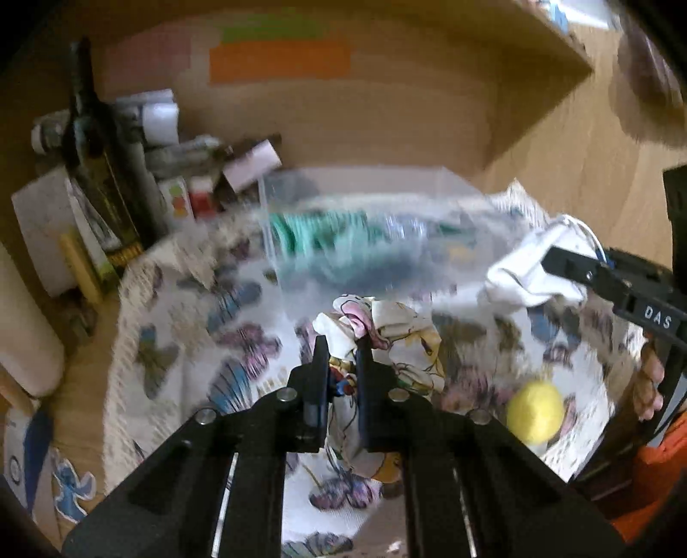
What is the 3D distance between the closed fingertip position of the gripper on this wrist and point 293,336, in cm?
8.9

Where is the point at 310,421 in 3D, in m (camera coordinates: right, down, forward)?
(-0.010, 0.043, 0.070)

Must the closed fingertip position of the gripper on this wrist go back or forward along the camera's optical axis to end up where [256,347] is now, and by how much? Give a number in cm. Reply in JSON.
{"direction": "forward", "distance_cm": 6.4}

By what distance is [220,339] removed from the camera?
0.646 ft

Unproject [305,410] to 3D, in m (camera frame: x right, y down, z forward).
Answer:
(-0.012, 0.041, 0.074)

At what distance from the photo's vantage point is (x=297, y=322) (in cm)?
22.1

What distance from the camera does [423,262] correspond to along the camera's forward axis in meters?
0.218

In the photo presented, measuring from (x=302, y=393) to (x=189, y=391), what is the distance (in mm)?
131

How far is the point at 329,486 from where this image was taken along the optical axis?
121mm

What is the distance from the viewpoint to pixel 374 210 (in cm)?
37.7

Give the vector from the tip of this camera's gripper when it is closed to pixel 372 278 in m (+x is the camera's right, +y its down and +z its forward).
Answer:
(0.024, -0.034, 0.081)

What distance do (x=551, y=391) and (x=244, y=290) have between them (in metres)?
0.280

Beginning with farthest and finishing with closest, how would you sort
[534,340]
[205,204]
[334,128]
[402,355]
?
[334,128] → [205,204] → [534,340] → [402,355]

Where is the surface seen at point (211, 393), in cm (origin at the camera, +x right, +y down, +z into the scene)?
(-9.4, 8.3, 15.8)

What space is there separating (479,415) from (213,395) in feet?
0.554

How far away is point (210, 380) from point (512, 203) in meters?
0.539

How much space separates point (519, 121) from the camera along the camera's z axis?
35.2cm

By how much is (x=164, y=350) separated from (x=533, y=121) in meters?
0.621

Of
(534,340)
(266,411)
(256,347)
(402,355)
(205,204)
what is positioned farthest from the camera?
(205,204)

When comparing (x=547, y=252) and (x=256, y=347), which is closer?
(x=547, y=252)

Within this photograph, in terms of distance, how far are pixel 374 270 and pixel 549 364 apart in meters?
0.197

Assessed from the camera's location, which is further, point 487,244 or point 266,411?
point 487,244

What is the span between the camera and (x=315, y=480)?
0.123 metres

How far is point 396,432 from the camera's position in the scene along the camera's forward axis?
2.56 inches

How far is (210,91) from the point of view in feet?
0.879

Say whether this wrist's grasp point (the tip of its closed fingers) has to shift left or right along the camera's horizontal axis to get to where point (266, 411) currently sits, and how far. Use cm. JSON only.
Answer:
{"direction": "left", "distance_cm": 2.3}
